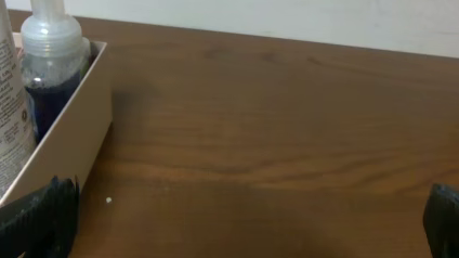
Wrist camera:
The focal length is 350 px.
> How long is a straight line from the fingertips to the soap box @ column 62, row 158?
198 millimeters
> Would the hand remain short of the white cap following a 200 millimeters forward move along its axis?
no
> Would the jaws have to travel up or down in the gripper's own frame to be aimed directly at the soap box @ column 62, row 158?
down
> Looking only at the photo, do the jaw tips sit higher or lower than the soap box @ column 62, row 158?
lower
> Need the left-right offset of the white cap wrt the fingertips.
left 145 millimeters
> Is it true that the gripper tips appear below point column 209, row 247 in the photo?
no
